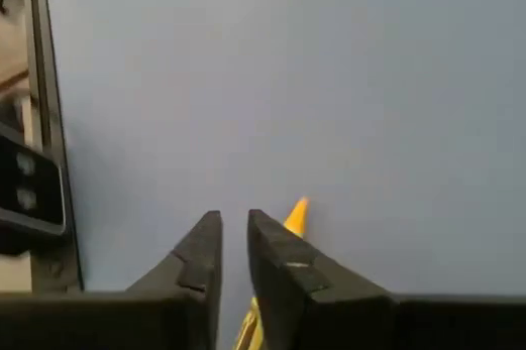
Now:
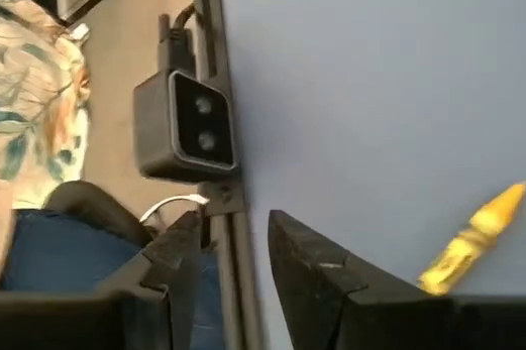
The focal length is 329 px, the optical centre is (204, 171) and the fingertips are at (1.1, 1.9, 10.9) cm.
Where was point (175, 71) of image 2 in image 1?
out of view
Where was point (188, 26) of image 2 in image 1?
[19, 104]
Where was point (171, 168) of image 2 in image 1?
out of view
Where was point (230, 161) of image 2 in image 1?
[59, 223]
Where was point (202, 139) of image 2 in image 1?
[20, 195]
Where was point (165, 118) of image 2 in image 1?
out of view
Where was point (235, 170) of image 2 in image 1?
[66, 237]
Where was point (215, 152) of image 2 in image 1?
[38, 213]
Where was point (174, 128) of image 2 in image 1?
out of view
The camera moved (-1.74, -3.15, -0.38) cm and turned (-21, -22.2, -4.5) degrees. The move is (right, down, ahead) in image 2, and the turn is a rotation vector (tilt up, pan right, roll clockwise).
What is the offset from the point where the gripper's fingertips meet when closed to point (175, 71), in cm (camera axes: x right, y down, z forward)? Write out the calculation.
Match in image 1: out of view, so can't triangulate
Estimated depth ≈ 14.4 cm
Right of the camera = (x - centre x) × depth / focal length = (175 - 204) × 14.4 / 329 = -1.3 cm
Down from the camera = (y - centre y) × depth / focal length = (71 - 171) × 14.4 / 329 = -4.4 cm
Offset = (right, down, depth) - fingertips = (-1.3, -4.4, 14.4) - (1.1, 1.9, 10.9) = (-2.4, -6.3, 3.5) cm
Between the fingers? no
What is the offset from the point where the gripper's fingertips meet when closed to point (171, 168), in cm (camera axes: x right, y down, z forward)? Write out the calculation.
Match in image 1: out of view, so can't triangulate
Estimated depth ≈ 14.1 cm
Right of the camera = (x - centre x) × depth / focal length = (171 - 204) × 14.1 / 329 = -1.4 cm
Down from the camera = (y - centre y) × depth / focal length = (168 - 171) × 14.1 / 329 = -0.1 cm
Offset = (right, down, depth) - fingertips = (-1.4, -0.1, 14.1) - (1.1, 1.9, 10.9) = (-2.5, -2.0, 3.2) cm
Between the fingers? no
